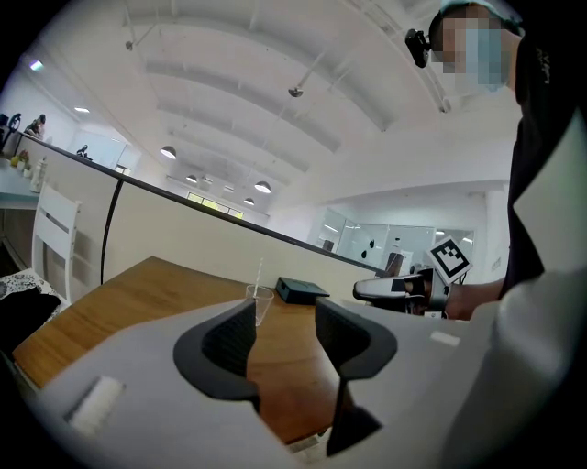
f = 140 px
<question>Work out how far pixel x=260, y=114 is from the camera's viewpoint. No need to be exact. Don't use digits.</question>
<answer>Two hundred seventy-six centimetres</answer>
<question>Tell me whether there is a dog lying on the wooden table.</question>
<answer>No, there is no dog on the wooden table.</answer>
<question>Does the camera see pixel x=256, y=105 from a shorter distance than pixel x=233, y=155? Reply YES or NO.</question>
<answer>YES</answer>
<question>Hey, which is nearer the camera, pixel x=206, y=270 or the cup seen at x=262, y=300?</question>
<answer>The cup seen at x=262, y=300</answer>
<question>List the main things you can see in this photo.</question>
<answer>Wooden table, clear cup, dark box, white chair, masked person, black gripper jaws, ceiling lamps</answer>
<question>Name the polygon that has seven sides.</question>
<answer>Heptagon</answer>
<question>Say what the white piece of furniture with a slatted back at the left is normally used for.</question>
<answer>Sitting on</answer>
